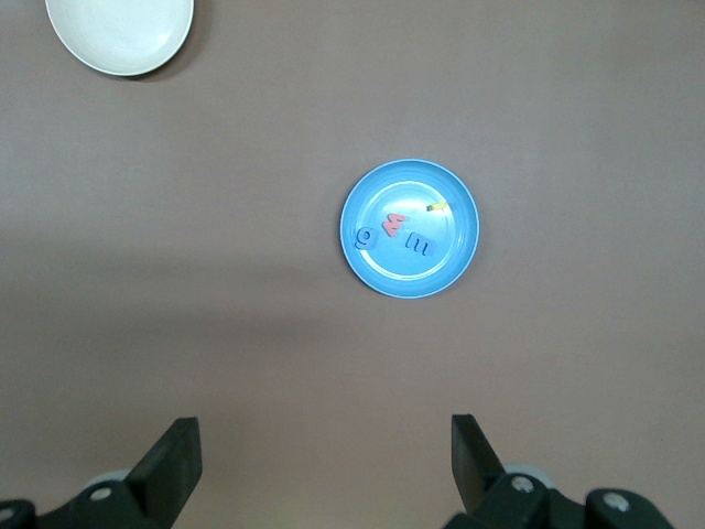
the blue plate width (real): 19.6cm
